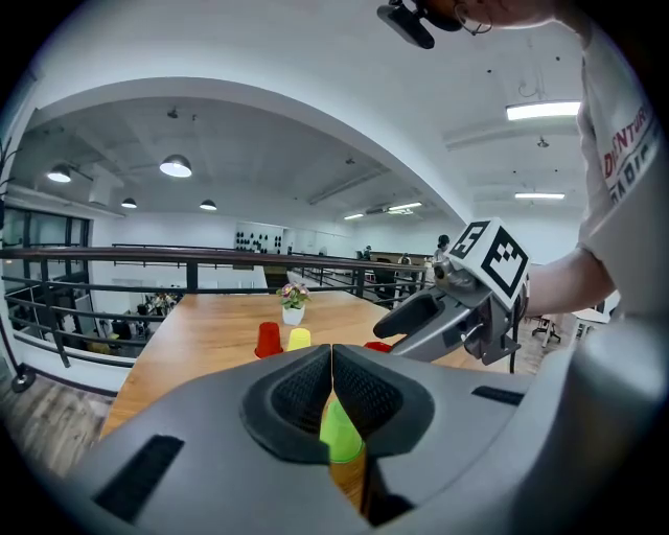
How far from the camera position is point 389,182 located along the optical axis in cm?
372.1

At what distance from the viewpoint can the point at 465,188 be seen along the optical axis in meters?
2.912

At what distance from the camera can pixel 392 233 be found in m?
5.166

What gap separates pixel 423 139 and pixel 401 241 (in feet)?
11.581

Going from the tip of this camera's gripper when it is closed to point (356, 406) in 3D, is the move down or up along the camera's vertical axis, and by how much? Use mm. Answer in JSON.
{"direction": "down", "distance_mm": 29}

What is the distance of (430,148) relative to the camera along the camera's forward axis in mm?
1890

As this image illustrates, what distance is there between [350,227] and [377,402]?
5.579 m

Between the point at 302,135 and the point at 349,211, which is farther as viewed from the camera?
the point at 349,211

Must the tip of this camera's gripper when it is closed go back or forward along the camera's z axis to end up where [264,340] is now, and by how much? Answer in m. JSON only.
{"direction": "forward", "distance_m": 0.227}

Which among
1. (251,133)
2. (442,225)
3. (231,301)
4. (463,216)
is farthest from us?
(442,225)

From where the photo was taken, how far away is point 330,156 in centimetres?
302.0

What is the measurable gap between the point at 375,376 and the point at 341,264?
3.824 ft

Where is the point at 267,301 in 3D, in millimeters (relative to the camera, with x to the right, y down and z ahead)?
(-319, 163, 742)

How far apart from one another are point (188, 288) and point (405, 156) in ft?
7.549

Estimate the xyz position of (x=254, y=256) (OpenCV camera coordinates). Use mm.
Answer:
(-463, -73, 894)

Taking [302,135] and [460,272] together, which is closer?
[460,272]

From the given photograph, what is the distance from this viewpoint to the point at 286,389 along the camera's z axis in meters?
0.063

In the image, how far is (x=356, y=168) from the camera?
3.417 metres

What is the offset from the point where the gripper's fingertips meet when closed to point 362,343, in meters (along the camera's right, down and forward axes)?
(0.089, 0.183, 0.356)

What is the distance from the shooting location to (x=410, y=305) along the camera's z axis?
20.0cm

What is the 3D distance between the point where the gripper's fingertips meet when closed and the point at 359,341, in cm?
41.8

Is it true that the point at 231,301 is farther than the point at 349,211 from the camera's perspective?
No

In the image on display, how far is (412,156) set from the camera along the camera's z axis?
1578 mm

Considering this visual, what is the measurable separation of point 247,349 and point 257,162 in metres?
4.329

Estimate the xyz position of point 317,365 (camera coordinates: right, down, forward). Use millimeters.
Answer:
(-8, 58, 86)

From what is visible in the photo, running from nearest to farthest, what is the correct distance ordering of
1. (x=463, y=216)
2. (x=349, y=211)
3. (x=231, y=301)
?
(x=231, y=301), (x=463, y=216), (x=349, y=211)

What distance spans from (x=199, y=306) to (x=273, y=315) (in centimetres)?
32.3
